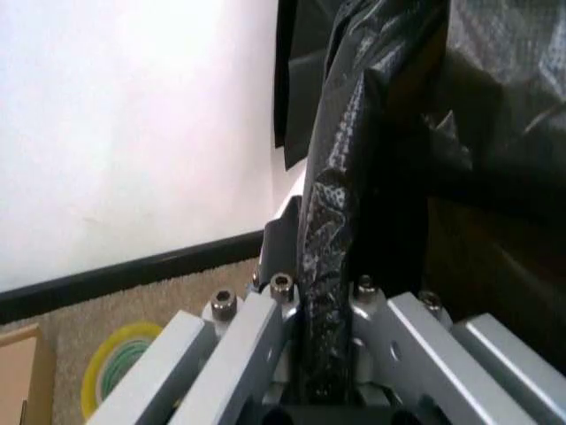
pixel [71, 233] depth: 39.7 centimetres
sensor-to-pixel [207, 209] distance: 46.1 centimetres
distance between pixel [332, 341] and pixel [207, 209]: 39.7 centimetres
camera range to pixel [332, 341]: 8.9 centimetres
estimated depth of pixel [185, 164]: 40.1 centimetres
pixel [302, 19] distance to camera: 30.0 centimetres
farther item, pixel [47, 81] vs pixel [367, 311]: Pixel [47, 81]
